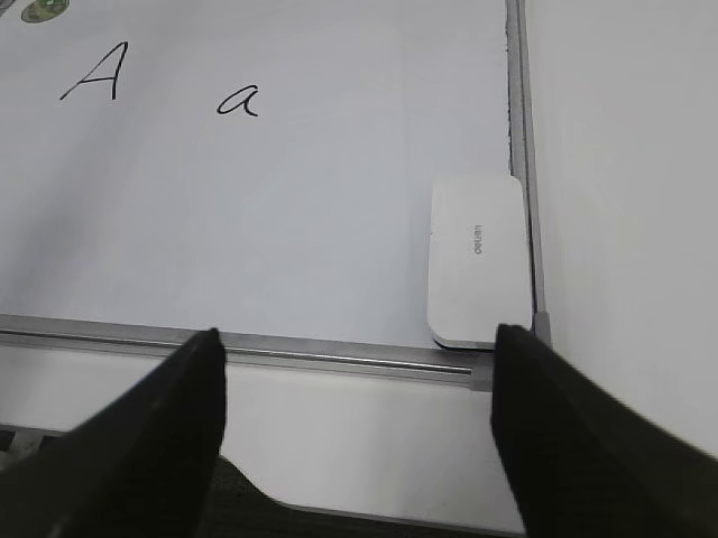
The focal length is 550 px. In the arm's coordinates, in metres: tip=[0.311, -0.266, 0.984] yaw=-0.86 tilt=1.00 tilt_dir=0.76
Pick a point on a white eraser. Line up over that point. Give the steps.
White eraser: at (479, 269)
Spot straight below the gripper: (381, 510)
Offset right in the image ~ 0.068 m
Offset up in the image ~ 0.130 m
Image right, in the arm's axes = (cos(yaw), sin(yaw)) = (cos(-0.86), sin(-0.86)) = (0.652, -0.758)
Image up, in the arm's axes = (-sin(yaw), cos(yaw)) = (0.758, 0.652)
Move = offset right * image right + offset up * image up = 0.068 * (0.652, -0.758) + 0.130 * (0.758, 0.652) = (0.143, 0.033) m
Target = tip + move = (0.311, -0.266) + (0.143, 0.033) = (0.454, -0.233) m
Distance to move = sqrt(0.143**2 + 0.033**2) = 0.147 m
Lined up already (within 0.02 m)? 0.147 >= 0.02, so no
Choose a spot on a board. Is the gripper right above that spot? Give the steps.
Board: at (236, 184)
Spot straight below the gripper: (381, 510)
Offset right in the image ~ -0.109 m
Offset up in the image ~ 0.249 m
Image right, in the arm's axes = (cos(yaw), sin(yaw)) = (cos(-0.86), sin(-0.86)) = (0.652, -0.758)
Image up, in the arm's axes = (-sin(yaw), cos(yaw)) = (0.758, 0.652)
Move = offset right * image right + offset up * image up = -0.109 * (0.652, -0.758) + 0.249 * (0.758, 0.652) = (0.118, 0.245) m
Target = tip + move = (0.311, -0.266) + (0.118, 0.245) = (0.429, -0.021) m
Distance to move = sqrt(0.118**2 + 0.245**2) = 0.272 m
Lined up (within 0.02 m)? 0.272 >= 0.02, so no
